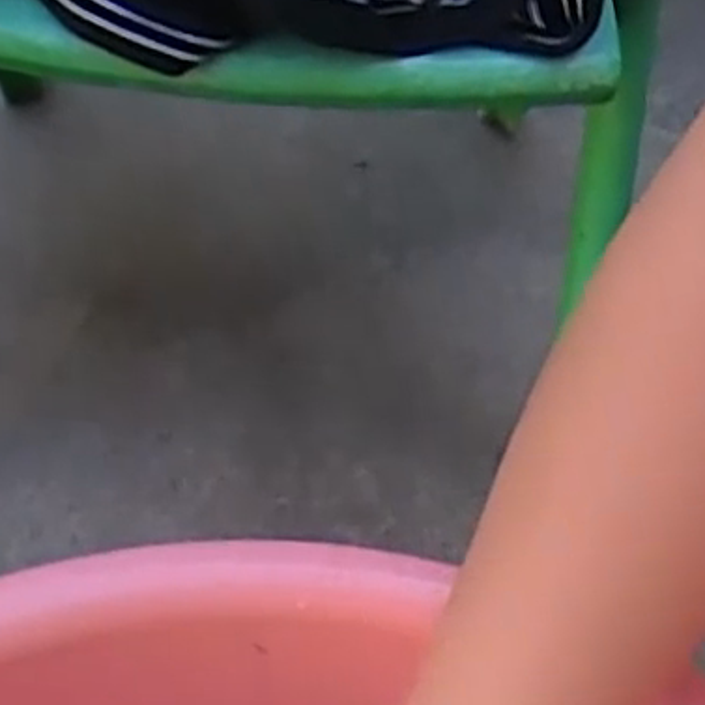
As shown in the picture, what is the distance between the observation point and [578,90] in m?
0.43

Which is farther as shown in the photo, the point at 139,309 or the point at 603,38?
the point at 139,309

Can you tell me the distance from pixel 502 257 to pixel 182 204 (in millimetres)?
198

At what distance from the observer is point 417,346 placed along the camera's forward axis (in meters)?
0.68

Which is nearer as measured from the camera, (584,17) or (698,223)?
(698,223)

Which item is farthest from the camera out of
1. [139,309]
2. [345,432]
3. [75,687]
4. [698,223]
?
[139,309]

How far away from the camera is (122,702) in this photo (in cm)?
40.2

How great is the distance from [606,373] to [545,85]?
0.16 meters

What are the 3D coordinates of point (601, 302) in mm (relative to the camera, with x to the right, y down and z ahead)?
(64, -13, 307)

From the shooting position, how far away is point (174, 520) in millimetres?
597

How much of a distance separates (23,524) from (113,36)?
27.6 centimetres

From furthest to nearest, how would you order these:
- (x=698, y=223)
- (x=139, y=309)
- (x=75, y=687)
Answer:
1. (x=139, y=309)
2. (x=75, y=687)
3. (x=698, y=223)

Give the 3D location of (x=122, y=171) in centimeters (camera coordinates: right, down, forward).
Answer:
(-13.8, -11.0, 73.4)

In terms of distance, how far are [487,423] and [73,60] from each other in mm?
310

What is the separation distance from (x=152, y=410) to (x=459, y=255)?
21.6 centimetres

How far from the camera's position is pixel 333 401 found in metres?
0.65

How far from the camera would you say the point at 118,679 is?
396mm

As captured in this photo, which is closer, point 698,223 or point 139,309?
point 698,223

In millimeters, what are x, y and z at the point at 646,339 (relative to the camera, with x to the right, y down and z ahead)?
(72, -3, 294)

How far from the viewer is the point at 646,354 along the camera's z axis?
0.30 m

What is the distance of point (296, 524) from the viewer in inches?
23.53

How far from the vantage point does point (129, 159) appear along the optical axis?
0.73 m

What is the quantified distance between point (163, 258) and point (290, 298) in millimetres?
80
